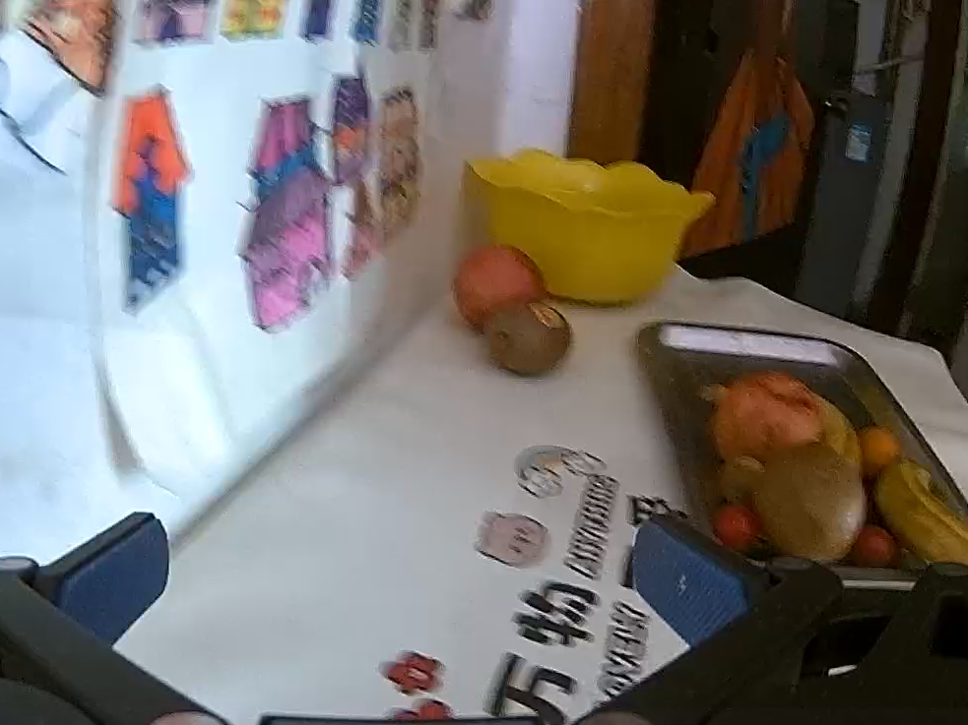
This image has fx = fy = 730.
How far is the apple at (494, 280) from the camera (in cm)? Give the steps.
True span ≈ 6.4 cm
Endpoints: (454, 302), (529, 262)
Apparent span = √((529 - 454)² + (302 - 262)²) = 85 px
Depth = focal length × true span / apparent span = 730 × 6.4 / 85 = 55.0 cm
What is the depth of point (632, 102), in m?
0.702
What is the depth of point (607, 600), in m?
0.309
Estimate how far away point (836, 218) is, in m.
1.792
